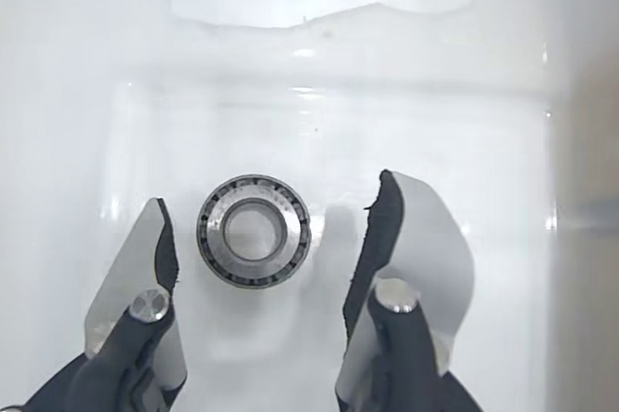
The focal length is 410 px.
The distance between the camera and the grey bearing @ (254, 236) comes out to 6 in.
